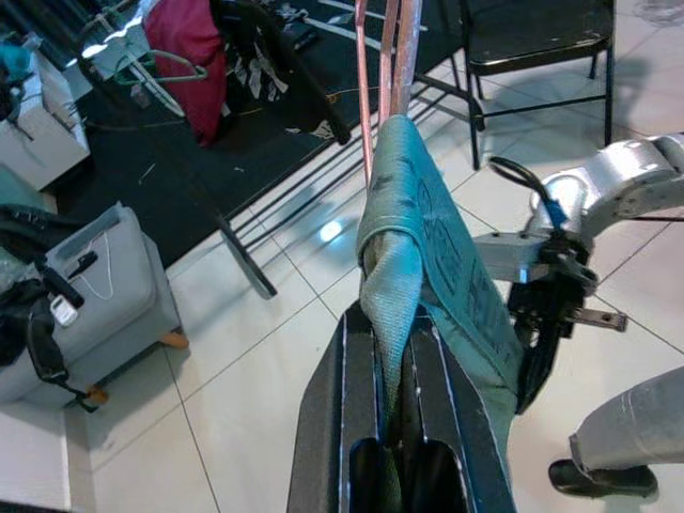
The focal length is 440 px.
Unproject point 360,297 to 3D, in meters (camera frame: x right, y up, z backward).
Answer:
(0.003, -0.009, -0.089)

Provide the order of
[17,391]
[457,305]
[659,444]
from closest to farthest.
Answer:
[457,305]
[659,444]
[17,391]

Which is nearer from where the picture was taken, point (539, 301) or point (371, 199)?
point (371, 199)

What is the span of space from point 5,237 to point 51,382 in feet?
2.35

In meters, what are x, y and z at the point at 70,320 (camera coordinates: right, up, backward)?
(-0.726, -0.173, -1.130)

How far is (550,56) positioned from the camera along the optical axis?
1.22 m

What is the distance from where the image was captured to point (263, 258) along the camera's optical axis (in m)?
1.55

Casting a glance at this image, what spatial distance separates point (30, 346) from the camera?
1.08m

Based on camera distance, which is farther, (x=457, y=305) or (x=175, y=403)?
(x=175, y=403)

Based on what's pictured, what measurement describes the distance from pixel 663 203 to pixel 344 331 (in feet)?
1.42

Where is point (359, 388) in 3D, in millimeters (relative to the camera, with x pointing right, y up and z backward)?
(2, -22, -71)

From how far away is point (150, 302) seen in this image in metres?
1.17

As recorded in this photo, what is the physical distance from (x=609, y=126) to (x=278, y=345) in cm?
124.5

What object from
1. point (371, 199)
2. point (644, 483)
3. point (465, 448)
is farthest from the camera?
point (644, 483)

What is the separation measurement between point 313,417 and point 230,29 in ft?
4.10

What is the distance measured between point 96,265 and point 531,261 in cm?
126.0

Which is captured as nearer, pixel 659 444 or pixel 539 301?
pixel 539 301

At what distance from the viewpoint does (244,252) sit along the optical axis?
143.1 centimetres

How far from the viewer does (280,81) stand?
1171 mm

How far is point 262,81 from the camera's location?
3.986ft

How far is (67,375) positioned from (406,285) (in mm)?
1306

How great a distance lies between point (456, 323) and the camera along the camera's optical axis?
146mm

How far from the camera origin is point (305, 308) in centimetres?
136.8
